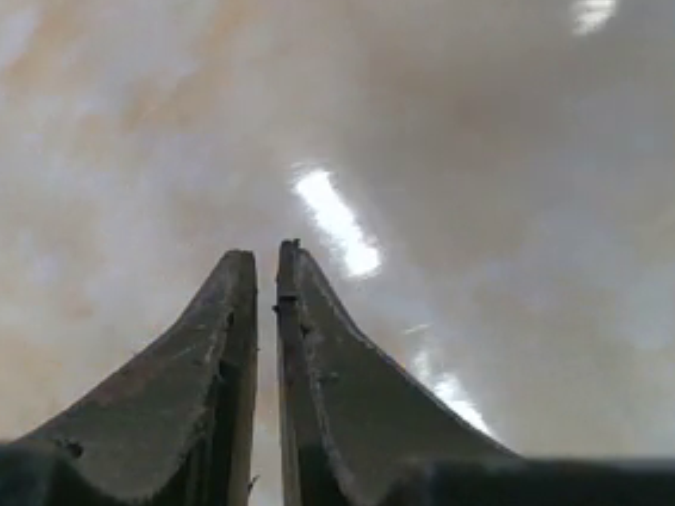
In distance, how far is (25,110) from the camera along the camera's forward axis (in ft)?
0.698

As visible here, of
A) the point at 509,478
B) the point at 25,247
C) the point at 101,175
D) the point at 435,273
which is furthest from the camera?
the point at 25,247

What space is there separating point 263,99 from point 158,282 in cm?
5.4

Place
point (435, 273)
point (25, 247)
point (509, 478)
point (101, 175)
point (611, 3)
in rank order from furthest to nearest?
point (25, 247)
point (101, 175)
point (435, 273)
point (611, 3)
point (509, 478)

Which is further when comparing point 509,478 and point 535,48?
point 535,48

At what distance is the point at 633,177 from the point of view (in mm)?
155

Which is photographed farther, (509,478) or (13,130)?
(13,130)

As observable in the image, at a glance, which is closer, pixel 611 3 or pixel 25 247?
pixel 611 3

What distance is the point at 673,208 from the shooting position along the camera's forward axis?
0.154 meters

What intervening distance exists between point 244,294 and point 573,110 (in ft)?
0.221

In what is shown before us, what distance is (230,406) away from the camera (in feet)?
0.302

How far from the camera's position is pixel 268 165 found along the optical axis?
18.7 cm

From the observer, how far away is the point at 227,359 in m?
0.101

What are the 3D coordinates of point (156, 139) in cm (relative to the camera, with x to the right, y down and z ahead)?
(-3.9, -2.4, 19.8)

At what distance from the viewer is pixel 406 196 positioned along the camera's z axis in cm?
17.6

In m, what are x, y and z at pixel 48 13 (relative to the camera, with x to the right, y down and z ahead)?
(-0.064, -0.053, 0.199)

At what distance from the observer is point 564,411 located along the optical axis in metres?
0.177

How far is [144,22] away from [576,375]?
0.109 m

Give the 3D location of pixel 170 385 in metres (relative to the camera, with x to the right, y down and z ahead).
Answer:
(-0.016, 0.013, 0.092)

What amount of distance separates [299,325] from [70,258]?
0.128 meters

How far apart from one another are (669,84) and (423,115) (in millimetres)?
42

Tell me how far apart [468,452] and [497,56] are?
0.096 metres

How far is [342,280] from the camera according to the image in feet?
0.621
